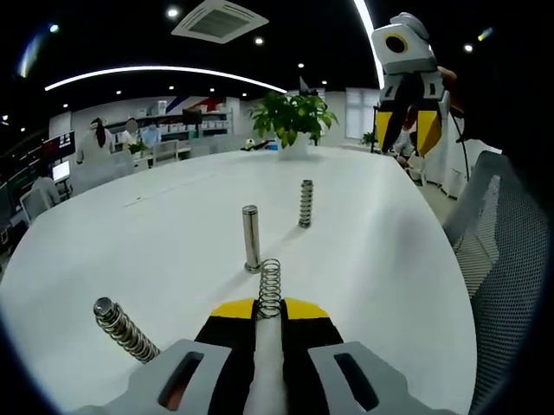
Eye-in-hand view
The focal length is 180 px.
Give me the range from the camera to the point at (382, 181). About 47.4 cm.
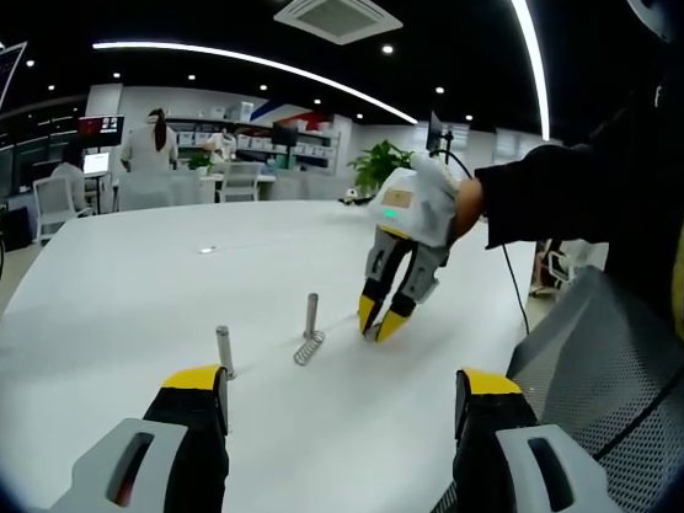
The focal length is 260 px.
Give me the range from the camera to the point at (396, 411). About 20.9 cm.
